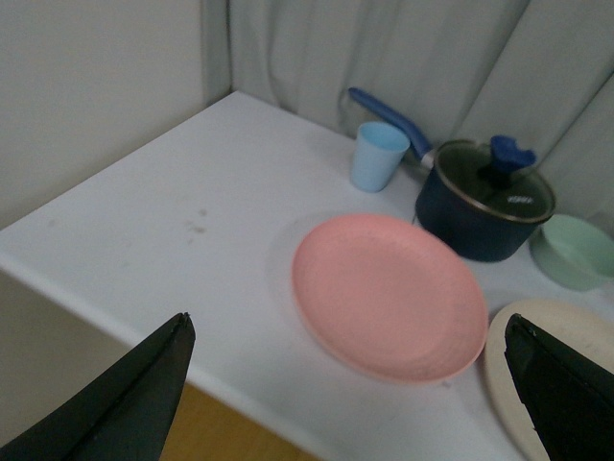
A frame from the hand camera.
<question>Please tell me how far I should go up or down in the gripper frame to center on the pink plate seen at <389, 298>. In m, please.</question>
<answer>0.221 down</answer>
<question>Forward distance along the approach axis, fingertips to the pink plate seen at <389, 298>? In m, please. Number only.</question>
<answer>0.278</answer>
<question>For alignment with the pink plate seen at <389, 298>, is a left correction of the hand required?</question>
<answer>No.</answer>
